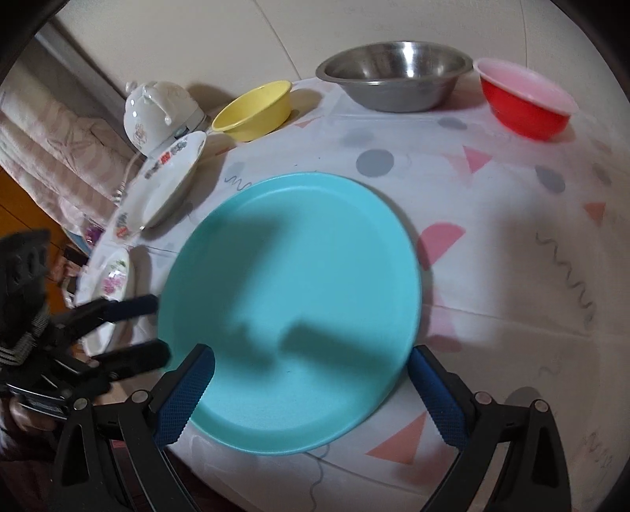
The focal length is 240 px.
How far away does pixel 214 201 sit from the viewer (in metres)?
0.238

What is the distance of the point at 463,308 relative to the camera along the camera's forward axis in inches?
4.46

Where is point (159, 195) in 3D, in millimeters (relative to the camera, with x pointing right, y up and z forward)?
(-242, 124, 319)

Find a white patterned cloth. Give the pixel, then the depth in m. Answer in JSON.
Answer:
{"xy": [512, 236], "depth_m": 0.113}

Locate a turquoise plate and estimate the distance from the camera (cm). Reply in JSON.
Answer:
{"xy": [291, 311], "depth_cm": 14.7}

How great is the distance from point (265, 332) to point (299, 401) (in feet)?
0.158

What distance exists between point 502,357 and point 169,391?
0.503ft

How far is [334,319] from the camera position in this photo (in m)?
0.135

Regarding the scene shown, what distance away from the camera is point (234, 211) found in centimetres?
20.6

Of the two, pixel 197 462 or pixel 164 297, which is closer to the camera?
pixel 197 462

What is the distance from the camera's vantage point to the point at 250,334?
152mm

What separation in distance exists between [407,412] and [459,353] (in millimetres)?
41

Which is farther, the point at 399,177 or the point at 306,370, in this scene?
the point at 399,177

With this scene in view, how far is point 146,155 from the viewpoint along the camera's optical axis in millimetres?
363

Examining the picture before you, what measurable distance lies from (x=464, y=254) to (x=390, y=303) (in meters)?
0.056

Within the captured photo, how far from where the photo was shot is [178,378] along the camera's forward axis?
0.075m

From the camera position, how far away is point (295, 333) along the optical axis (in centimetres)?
14.0

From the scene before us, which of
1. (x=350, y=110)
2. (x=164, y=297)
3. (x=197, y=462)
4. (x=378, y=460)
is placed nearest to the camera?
(x=378, y=460)

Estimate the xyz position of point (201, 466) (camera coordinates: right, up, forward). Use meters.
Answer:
(-0.081, -0.141, 0.123)
